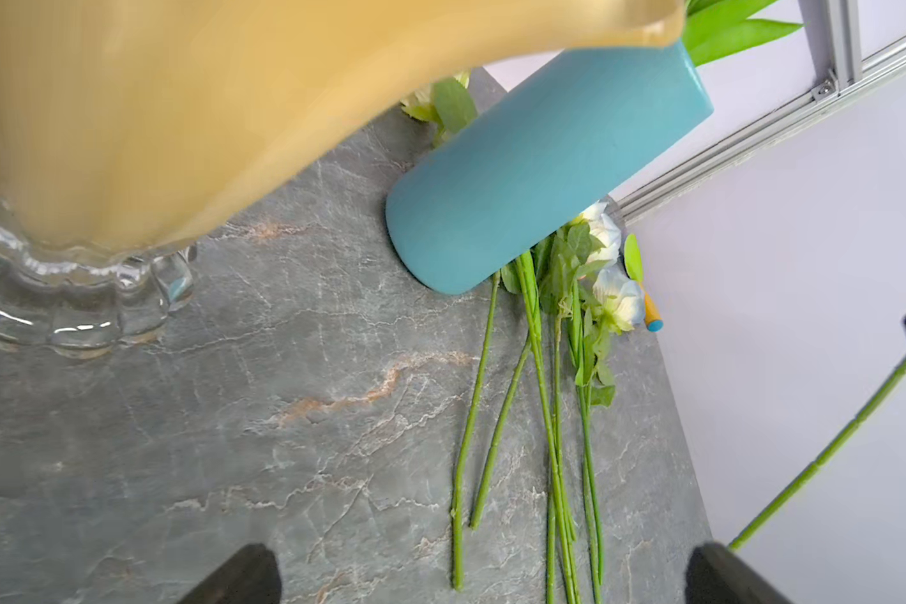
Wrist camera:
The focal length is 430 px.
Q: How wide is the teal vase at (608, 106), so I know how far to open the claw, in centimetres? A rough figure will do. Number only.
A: 8
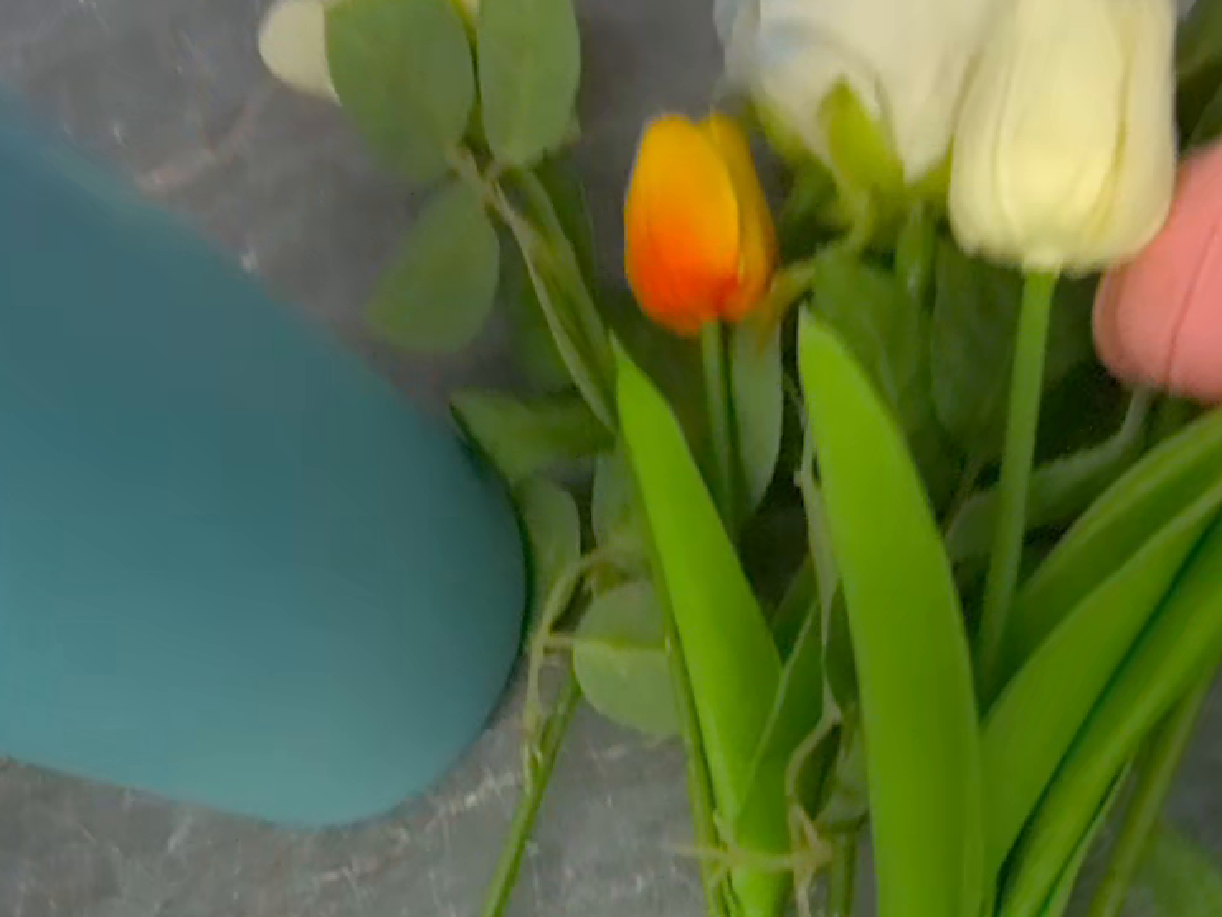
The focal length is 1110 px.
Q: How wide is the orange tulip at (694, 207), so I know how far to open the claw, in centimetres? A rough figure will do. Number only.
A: 3
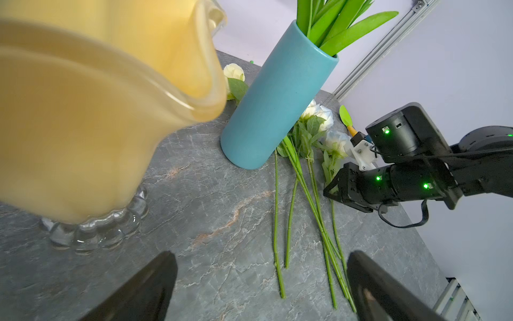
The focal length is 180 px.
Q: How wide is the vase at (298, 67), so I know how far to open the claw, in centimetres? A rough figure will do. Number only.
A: 8
